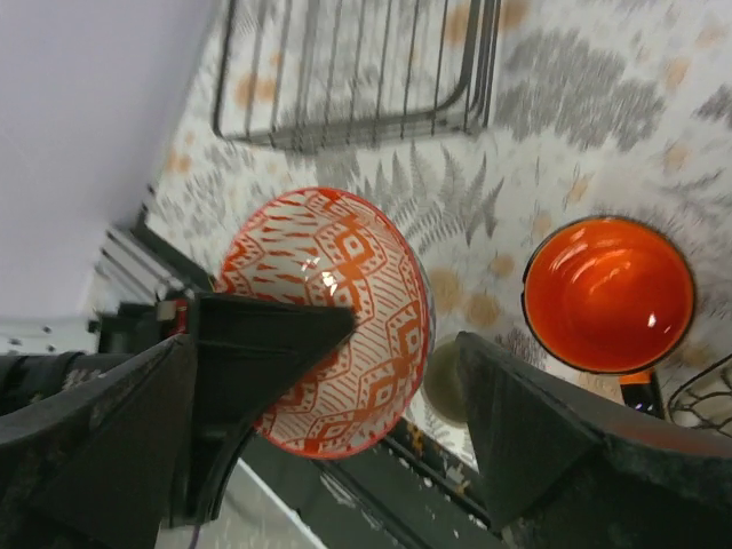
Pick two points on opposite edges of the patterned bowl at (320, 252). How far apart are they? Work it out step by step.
True size ~ 12.3 cm
Edges: (293, 191), (367, 447)
Size in the image = sqrt((367 - 293)**2 + (447 - 191)**2) = 266 px
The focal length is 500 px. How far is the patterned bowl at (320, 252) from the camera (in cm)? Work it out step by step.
Depth = focal length * true size / size in the image = 500 * 12.3 / 266 = 23.1 cm
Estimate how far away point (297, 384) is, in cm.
24.4
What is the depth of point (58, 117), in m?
0.671
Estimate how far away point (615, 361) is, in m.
0.274
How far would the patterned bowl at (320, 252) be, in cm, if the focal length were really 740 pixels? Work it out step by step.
Depth = focal length * true size / size in the image = 740 * 12.3 / 266 = 34.2 cm
